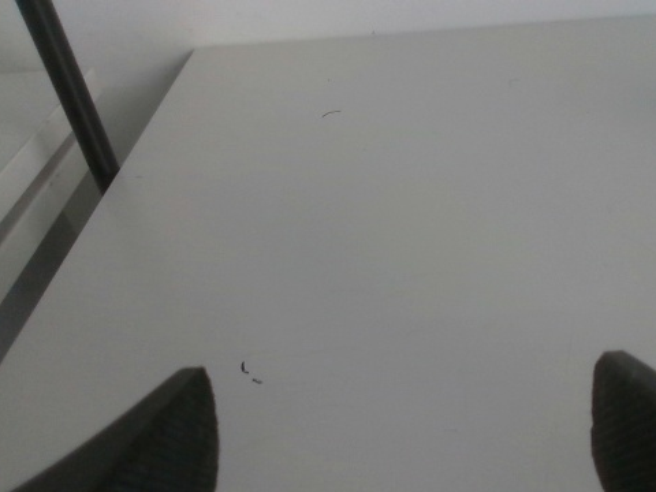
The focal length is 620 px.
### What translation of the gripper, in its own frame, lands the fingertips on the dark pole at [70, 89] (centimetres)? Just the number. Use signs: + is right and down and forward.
-21.4, -2.2, +32.1

